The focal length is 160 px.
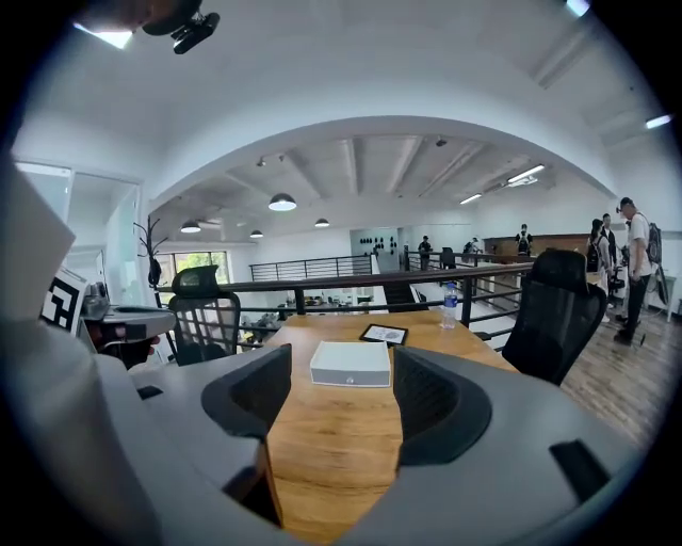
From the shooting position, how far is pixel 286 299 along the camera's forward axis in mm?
5122

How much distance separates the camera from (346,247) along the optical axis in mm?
6098

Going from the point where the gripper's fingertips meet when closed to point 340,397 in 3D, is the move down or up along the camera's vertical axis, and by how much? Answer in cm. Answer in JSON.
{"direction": "down", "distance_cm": 31.9}

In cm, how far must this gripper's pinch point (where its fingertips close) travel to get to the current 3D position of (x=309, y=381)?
49.5

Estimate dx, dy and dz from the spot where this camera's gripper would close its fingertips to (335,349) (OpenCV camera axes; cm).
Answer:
(-1.9, 22.7, 43.5)

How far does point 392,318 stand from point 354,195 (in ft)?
18.478

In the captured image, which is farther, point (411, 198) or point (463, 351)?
point (411, 198)

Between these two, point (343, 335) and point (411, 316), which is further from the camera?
point (411, 316)

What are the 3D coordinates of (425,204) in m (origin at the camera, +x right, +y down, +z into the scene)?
(3.026, -2.425, 5.241)

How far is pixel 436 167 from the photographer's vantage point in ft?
12.008

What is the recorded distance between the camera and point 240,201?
4662 millimetres

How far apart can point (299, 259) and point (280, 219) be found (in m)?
1.820

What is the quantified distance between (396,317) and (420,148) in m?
3.944

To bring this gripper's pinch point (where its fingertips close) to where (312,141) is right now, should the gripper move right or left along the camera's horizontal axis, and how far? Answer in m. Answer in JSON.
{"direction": "left", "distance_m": 0.245}

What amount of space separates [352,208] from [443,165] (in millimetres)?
3302

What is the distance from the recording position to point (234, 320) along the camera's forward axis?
0.702 m

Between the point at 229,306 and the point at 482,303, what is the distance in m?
3.460

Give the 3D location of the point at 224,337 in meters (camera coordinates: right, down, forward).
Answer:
(-0.609, 0.344, 0.687)

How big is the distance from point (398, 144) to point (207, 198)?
5478 millimetres

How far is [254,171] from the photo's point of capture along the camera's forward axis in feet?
11.077

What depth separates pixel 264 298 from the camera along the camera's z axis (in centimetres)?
524.3

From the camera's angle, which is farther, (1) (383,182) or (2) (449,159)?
(1) (383,182)

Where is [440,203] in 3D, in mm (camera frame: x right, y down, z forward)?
(3602, -2487, 5131)

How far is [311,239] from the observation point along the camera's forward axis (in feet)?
20.553

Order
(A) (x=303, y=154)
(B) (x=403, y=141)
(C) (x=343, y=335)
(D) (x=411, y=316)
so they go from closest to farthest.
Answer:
(C) (x=343, y=335), (D) (x=411, y=316), (B) (x=403, y=141), (A) (x=303, y=154)

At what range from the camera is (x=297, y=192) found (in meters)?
5.053

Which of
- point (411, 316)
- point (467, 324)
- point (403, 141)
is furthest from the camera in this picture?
point (403, 141)
